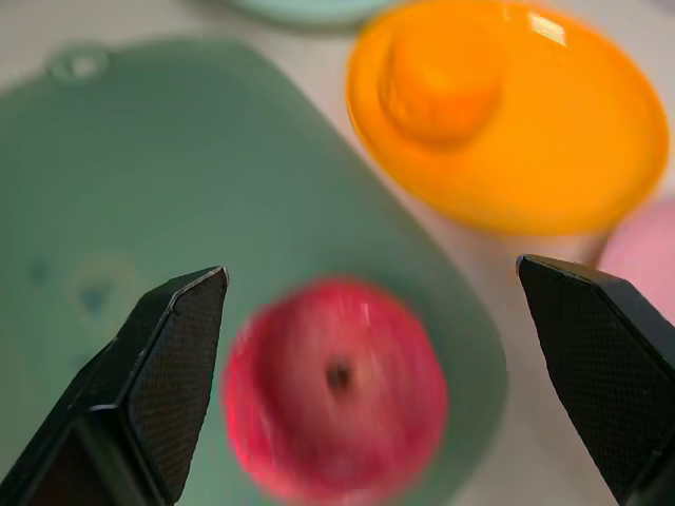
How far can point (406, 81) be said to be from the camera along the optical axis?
0.221 metres

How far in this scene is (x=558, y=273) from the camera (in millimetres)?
85

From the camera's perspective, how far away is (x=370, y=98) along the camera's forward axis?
268 mm

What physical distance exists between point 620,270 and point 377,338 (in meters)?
0.160

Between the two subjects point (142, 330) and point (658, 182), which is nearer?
point (142, 330)

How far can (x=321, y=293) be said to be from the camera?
0.148 meters

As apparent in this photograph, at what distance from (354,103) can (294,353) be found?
0.183m

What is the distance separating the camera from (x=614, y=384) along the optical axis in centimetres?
6.8

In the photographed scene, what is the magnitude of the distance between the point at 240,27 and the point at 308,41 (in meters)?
0.050

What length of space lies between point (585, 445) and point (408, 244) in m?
0.162

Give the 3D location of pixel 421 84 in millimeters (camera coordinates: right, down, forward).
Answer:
(47, -88, 219)

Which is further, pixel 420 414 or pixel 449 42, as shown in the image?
pixel 449 42

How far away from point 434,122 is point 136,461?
211 mm

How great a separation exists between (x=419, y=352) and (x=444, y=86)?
148mm

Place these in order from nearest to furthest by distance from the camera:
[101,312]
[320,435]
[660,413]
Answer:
[660,413]
[320,435]
[101,312]

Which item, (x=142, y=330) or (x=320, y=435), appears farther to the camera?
(x=320, y=435)

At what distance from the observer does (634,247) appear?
22.4 cm

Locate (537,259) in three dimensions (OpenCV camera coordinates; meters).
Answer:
(0.047, 0.002, 0.095)

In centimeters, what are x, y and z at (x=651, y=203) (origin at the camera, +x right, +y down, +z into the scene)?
(18.6, -2.8, 24.1)

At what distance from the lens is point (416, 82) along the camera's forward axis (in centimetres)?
22.0

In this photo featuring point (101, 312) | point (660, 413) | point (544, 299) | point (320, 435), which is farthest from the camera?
point (101, 312)

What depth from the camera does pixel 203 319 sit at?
0.083m

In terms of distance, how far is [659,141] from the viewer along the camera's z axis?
264 millimetres
